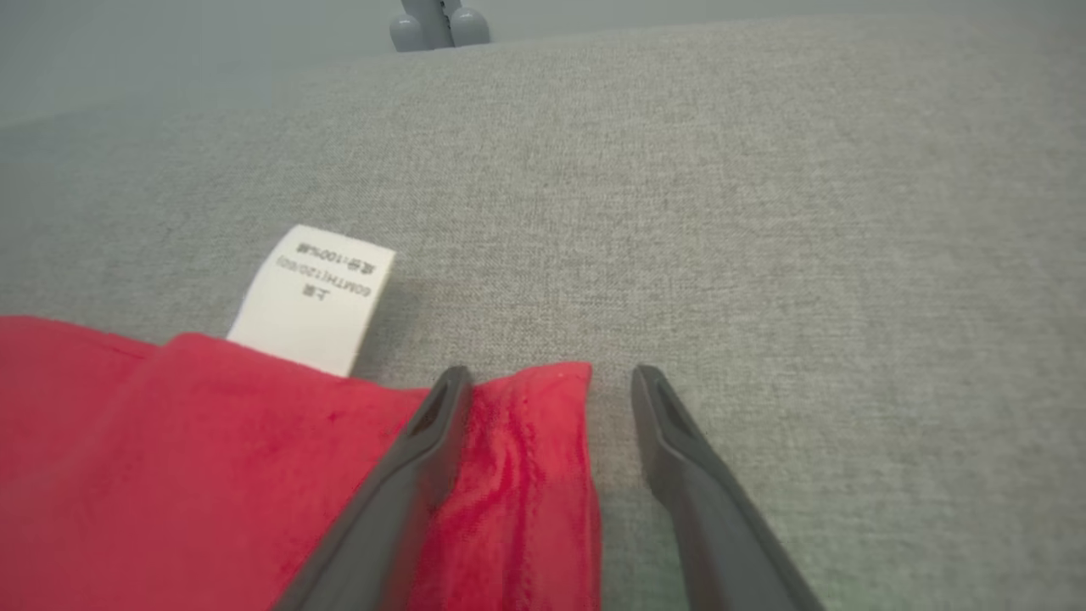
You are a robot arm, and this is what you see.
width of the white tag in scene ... 28mm
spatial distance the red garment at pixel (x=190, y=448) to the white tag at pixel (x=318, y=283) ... 47mm
